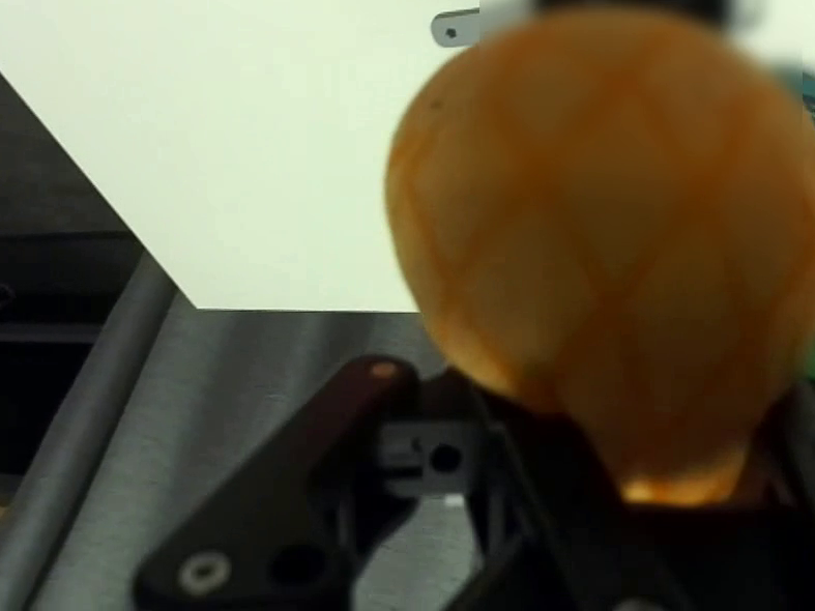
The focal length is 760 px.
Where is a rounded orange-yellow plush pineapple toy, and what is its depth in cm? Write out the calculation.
Location: (611, 195)
Edges: (498, 393), (752, 63)
Apparent size = sqrt((752 - 498)^2 + (393 - 63)^2) = 416 px
Real size ≈ 5.9 cm
Depth = focal length * real size / apparent size = 760 * 5.9 / 416 = 10.8 cm
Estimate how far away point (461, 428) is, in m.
0.114
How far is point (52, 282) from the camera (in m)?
2.797
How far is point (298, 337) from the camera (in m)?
1.183
